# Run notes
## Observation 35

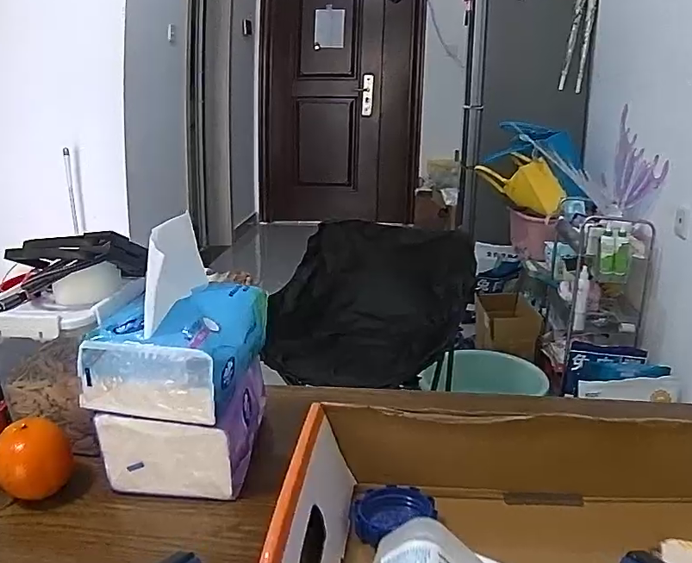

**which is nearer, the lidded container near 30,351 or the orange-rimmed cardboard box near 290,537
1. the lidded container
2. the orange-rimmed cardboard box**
2

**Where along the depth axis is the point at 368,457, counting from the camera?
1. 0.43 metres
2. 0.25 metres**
1

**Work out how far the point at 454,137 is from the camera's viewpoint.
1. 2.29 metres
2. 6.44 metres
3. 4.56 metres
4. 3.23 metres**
3

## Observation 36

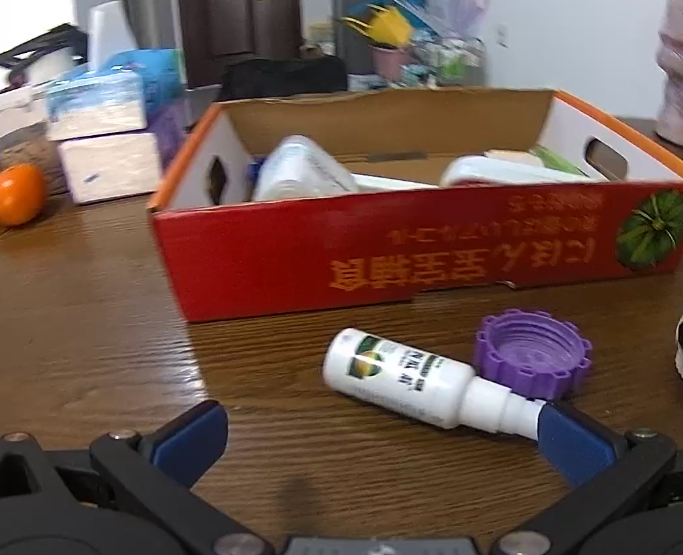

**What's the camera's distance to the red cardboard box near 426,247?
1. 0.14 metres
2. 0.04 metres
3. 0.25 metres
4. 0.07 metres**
3

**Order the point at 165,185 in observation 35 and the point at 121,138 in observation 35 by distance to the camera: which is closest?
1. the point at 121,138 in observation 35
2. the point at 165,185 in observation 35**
1

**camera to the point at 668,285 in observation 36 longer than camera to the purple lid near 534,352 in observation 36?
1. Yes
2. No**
1

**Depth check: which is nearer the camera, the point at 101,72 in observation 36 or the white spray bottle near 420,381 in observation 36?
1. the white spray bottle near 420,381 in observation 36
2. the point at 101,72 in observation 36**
1

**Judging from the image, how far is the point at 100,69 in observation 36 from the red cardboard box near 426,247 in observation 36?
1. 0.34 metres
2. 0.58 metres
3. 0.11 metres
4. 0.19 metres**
1

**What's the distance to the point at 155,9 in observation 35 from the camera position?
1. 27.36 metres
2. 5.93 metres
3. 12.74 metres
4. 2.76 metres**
4

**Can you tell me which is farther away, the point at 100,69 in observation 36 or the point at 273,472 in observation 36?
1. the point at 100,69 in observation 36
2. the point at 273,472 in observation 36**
1

